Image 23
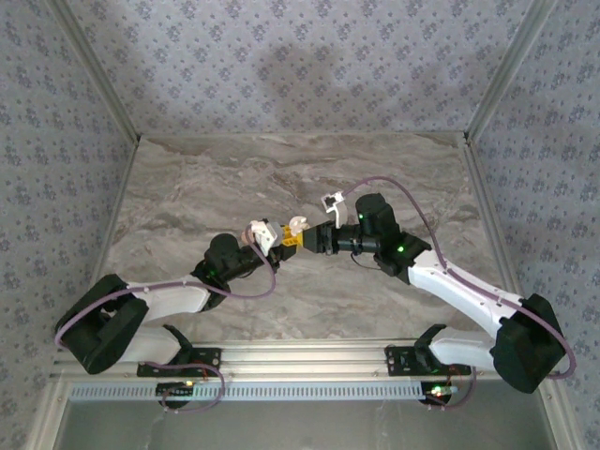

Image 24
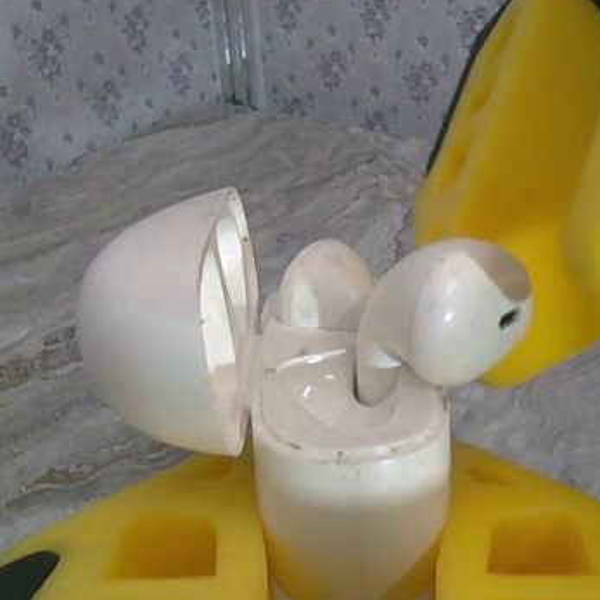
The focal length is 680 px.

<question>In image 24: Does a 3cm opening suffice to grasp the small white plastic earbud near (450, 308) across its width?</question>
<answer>Yes</answer>
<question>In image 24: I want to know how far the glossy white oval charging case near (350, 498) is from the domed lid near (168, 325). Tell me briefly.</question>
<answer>About 2.3cm apart.</answer>
